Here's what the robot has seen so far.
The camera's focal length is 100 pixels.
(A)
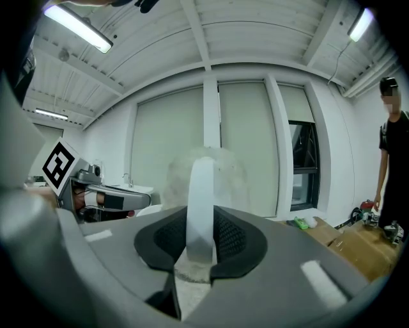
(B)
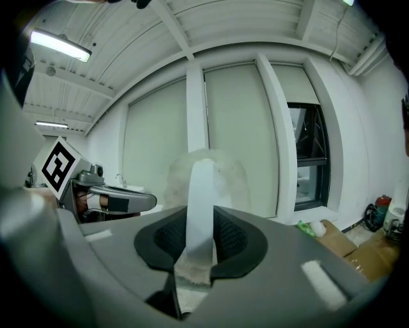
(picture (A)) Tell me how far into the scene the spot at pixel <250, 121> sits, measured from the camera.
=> 1.2 m
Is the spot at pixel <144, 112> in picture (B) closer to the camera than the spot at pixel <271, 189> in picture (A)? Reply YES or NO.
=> NO
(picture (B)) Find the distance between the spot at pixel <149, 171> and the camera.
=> 1.4 m
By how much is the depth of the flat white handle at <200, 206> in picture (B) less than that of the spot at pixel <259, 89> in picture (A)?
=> 1.1 m
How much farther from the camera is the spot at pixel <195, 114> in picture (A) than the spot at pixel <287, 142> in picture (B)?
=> 0.7 m
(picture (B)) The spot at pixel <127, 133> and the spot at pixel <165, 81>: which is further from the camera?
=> the spot at pixel <127, 133>
